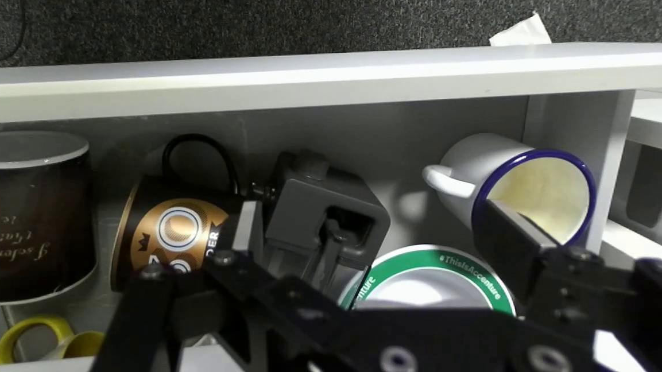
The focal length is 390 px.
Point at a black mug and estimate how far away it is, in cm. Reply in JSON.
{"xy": [171, 228], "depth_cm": 26.6}
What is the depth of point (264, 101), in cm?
19.2
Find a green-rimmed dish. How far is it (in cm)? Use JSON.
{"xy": [422, 258], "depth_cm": 33.9}
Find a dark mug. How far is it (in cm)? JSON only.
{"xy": [19, 223], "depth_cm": 25.3}
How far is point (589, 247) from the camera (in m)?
0.313
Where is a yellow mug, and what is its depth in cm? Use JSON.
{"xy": [82, 344], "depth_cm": 33.4}
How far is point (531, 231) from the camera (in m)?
0.128
